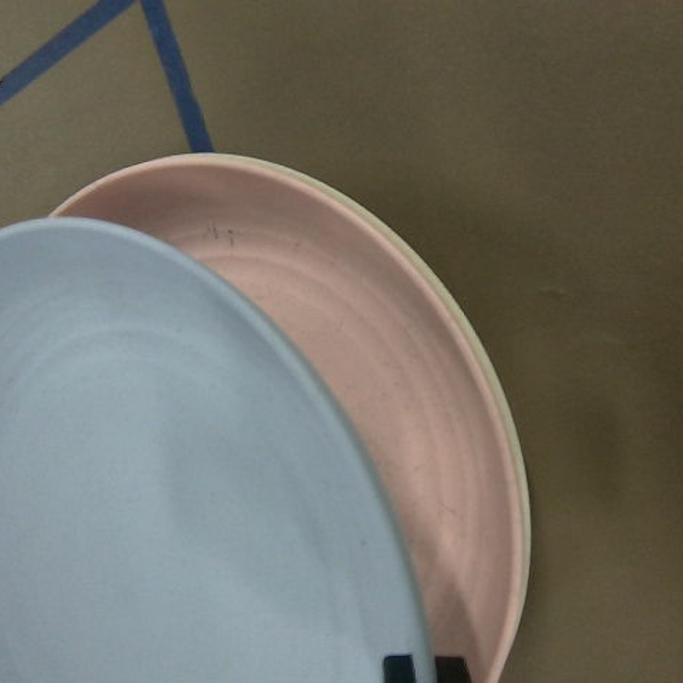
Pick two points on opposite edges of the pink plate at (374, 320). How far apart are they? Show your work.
Physical size ~ 16.9 cm
Edges: (170, 158), (527, 569)
Size in pixels = sqrt((527 - 170)**2 + (569 - 158)**2) = 544 px
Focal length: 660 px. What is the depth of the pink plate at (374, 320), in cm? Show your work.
Depth = focal length * physical size / size in pixels = 660 * 16.9 / 544 = 20.5 cm
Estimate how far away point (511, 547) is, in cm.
19.0
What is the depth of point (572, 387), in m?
0.204
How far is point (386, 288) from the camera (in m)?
0.202
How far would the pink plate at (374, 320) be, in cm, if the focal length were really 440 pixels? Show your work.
Depth = focal length * physical size / size in pixels = 440 * 16.9 / 544 = 13.7 cm
